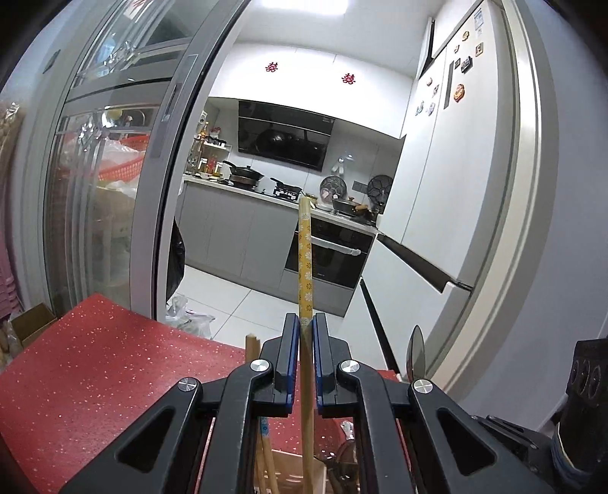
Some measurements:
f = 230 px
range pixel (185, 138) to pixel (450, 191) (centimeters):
66
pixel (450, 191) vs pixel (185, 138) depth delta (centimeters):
18
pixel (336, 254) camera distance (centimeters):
181
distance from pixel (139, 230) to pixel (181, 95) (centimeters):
27
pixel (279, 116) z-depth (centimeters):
178
